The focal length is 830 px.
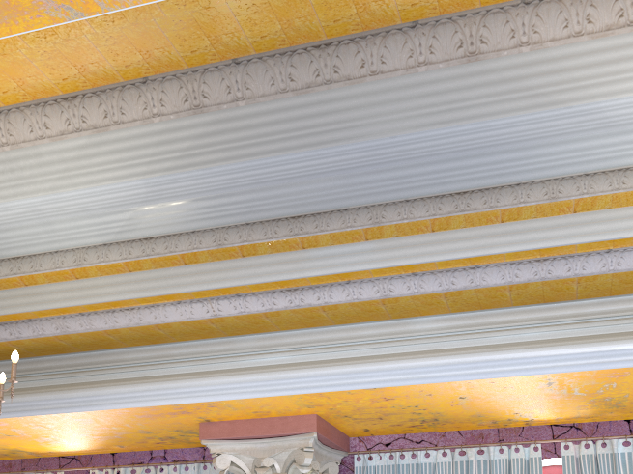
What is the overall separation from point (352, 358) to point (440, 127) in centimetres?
178

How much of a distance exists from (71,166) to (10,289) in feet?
4.15

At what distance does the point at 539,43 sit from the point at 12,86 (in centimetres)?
321

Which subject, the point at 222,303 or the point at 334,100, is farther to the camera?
the point at 222,303

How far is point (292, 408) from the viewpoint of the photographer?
21.2 ft

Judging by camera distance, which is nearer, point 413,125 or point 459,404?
point 413,125

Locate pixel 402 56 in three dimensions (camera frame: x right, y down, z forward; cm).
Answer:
(49, -99, 511)

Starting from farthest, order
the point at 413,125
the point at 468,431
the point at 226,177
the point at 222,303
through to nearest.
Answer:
the point at 468,431, the point at 222,303, the point at 226,177, the point at 413,125

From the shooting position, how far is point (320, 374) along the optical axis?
234 inches

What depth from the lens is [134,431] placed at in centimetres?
724

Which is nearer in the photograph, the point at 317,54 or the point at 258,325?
the point at 317,54

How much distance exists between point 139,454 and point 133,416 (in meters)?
1.67

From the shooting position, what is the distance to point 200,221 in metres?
5.88

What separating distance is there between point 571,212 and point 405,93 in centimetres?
126

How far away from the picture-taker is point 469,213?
5359 millimetres

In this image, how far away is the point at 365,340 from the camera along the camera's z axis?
20.3ft

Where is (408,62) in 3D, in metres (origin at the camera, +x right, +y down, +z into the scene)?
(0.52, -0.96, 5.11)

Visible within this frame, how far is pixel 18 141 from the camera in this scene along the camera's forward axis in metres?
5.80

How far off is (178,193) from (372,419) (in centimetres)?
251

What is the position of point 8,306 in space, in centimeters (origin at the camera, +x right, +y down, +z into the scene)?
(-234, 52, 635)

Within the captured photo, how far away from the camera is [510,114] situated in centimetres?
502

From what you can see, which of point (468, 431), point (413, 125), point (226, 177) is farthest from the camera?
point (468, 431)

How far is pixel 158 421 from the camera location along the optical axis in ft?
22.5
